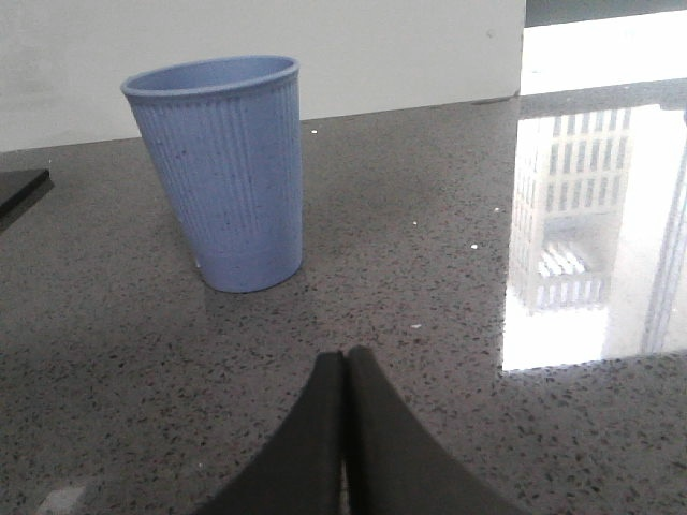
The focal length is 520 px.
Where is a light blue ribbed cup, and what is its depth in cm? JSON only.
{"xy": [218, 120], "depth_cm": 21.9}
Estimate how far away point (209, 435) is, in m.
0.192
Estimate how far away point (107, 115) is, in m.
0.550
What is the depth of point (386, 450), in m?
0.075
